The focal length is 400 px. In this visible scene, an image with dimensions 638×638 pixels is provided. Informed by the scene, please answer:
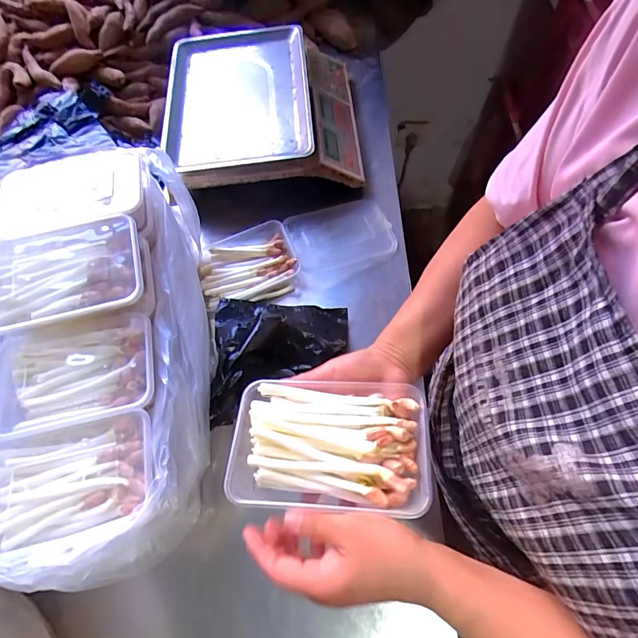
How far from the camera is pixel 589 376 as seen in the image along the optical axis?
231 millimetres

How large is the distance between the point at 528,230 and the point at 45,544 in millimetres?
477

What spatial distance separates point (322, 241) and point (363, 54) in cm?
50.0

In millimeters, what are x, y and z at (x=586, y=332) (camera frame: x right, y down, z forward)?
(157, 8, 235)

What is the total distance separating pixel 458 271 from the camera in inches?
15.84

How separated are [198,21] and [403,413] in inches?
34.40

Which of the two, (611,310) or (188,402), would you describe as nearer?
(611,310)

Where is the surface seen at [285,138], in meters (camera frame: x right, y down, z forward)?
(-0.054, -0.292, 0.648)

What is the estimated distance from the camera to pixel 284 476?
0.345 m

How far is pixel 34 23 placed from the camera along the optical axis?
0.735 metres

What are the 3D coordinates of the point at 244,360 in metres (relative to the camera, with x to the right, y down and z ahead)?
(-0.098, 0.055, 0.523)

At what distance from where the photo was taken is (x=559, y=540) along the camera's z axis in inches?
9.43

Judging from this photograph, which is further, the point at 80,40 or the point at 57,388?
the point at 80,40

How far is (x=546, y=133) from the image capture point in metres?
0.304

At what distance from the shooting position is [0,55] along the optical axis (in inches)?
28.53

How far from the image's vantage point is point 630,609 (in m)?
0.206

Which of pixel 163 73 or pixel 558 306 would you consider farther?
pixel 163 73

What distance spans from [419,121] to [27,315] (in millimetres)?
1284

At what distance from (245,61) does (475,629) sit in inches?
32.60

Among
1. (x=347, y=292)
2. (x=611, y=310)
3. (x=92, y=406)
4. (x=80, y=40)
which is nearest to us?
(x=611, y=310)

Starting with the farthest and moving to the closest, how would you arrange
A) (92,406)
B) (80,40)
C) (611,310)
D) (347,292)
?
1. (80,40)
2. (347,292)
3. (92,406)
4. (611,310)

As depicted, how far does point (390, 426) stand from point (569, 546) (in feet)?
0.478

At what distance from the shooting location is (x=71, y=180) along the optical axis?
491 millimetres
